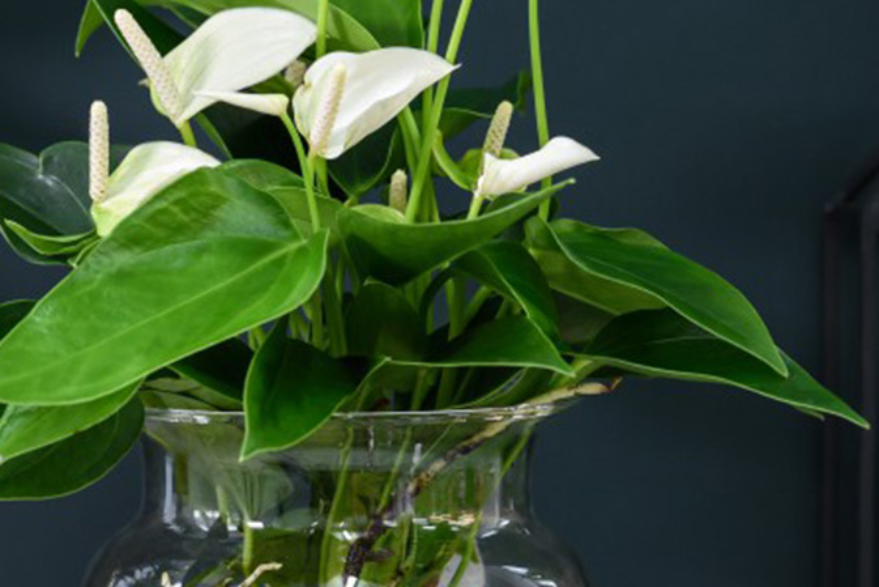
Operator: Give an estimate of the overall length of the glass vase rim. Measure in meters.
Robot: 0.147 m
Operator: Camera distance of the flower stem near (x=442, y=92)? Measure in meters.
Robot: 0.917 m
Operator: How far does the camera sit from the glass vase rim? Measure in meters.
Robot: 0.893 m
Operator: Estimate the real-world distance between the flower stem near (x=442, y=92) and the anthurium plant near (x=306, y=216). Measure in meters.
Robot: 0.071 m
